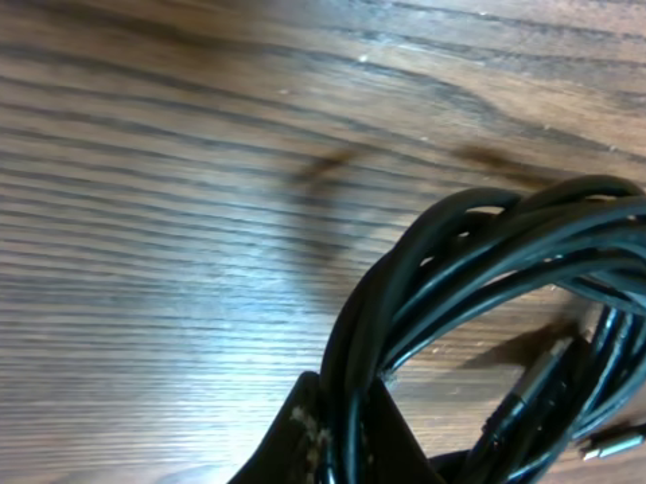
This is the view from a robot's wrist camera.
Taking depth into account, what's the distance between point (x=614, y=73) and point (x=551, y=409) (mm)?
Around 114 mm.
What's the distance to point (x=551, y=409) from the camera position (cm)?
Around 15.3 cm.
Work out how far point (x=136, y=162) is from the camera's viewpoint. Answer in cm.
Around 10.6 cm.
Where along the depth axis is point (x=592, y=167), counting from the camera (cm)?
Around 12.3 cm.
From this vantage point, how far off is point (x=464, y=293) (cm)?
Around 9.0 cm.
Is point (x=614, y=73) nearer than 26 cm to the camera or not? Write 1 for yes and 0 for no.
1
